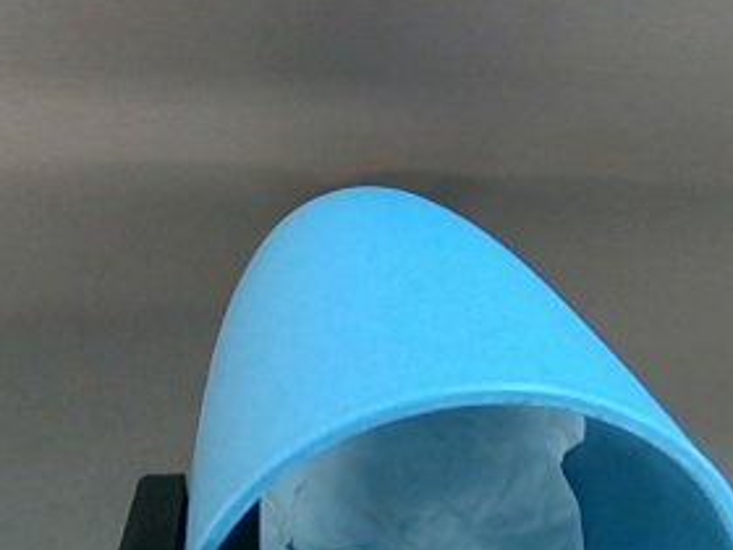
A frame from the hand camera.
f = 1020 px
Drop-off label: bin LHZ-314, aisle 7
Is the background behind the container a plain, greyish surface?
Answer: Yes, it is a plain greyish surface.
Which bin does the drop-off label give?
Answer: The label gives bin LHZ-314.
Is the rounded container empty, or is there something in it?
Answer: Something pale and crumpled is inside.
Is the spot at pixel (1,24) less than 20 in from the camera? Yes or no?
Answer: Yes.
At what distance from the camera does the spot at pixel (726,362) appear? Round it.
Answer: From where the picture was taken, the spot at pixel (726,362) is about 11 in away.
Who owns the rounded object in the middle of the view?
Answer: I can't tell who owns it from a photo.
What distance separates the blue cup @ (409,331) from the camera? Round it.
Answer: The distance between the lens and the blue cup @ (409,331) is 6 in.
